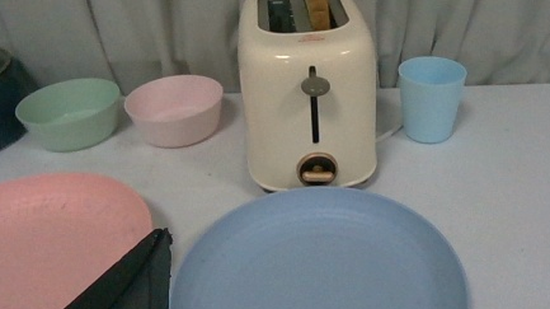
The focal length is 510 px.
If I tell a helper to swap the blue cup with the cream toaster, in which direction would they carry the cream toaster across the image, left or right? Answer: right
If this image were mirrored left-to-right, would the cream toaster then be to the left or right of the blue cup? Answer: right
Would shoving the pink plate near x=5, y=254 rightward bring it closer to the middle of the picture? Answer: yes
